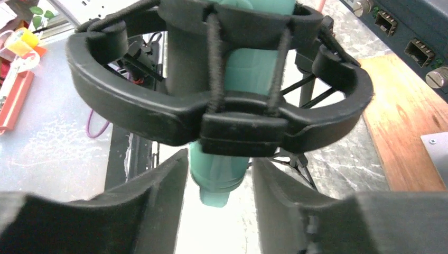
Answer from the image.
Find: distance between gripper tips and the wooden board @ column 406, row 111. 385 millimetres
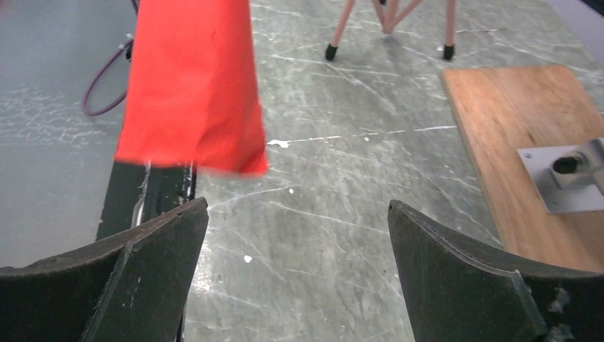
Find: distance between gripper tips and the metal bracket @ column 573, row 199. 437 millimetres
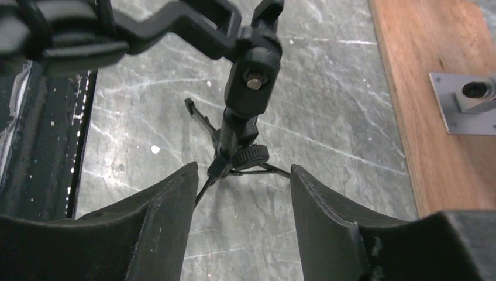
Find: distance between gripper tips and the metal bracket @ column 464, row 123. 377 millimetres
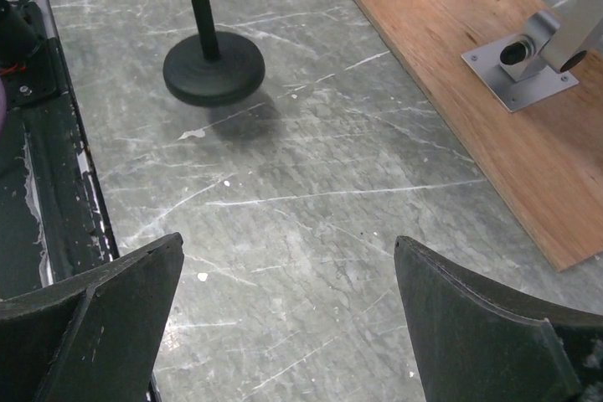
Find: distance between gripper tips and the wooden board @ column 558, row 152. 384 millimetres
